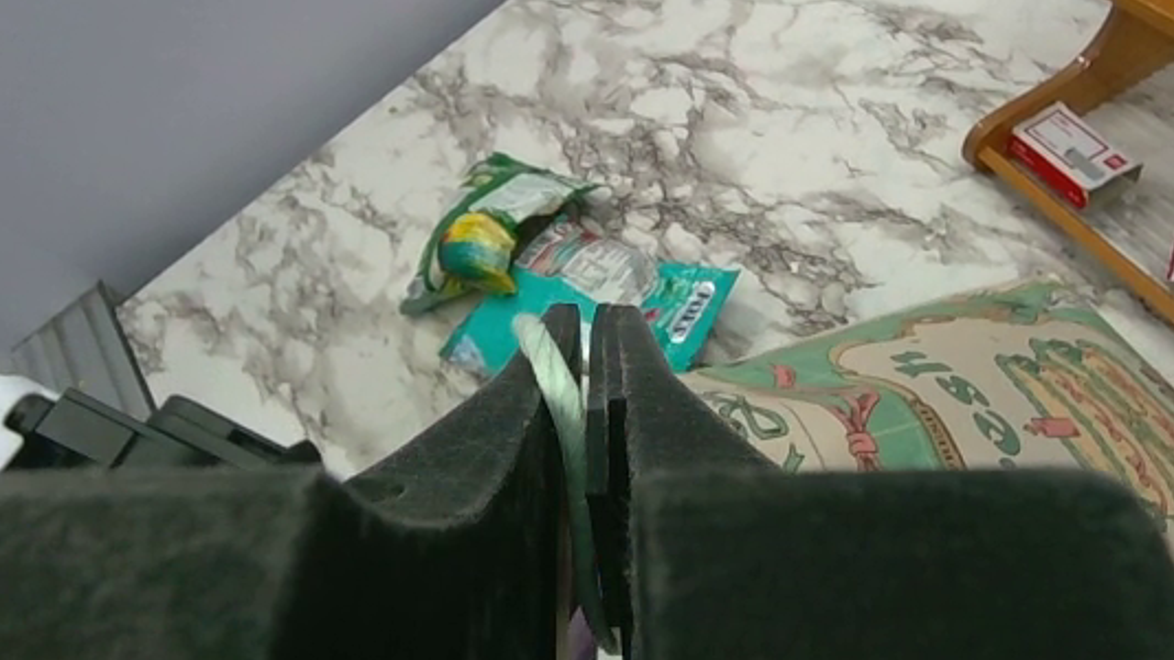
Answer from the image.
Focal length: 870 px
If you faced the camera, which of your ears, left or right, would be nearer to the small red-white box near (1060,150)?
left
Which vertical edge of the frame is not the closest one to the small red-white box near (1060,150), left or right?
left
